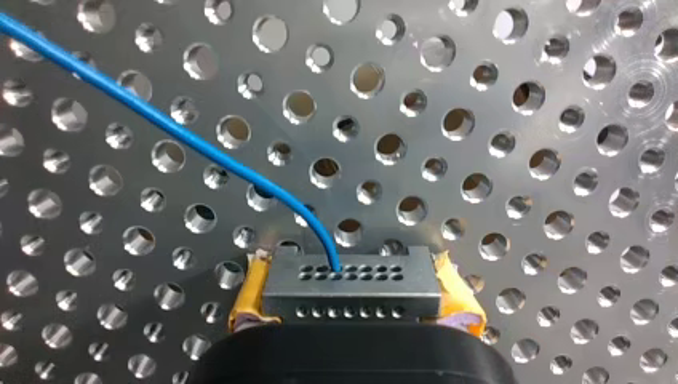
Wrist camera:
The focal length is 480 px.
Depth reading at the grey connector block at [352, 284]? Roughly is fine.
=> Estimated at 12 centimetres.
Depth reading at the surface at [651, 53]? Roughly is fine.
=> Estimated at 13 centimetres.
Depth reading at the surface at [272, 325]? Roughly is fine.
=> Estimated at 8 centimetres.
Depth reading at the surface at [608, 271]? Roughly is fine.
=> Estimated at 15 centimetres.
Depth reading at the surface at [458, 136]? Roughly is fine.
=> Estimated at 14 centimetres.
Depth reading at the surface at [325, 303]? Roughly is fine.
=> Estimated at 11 centimetres.
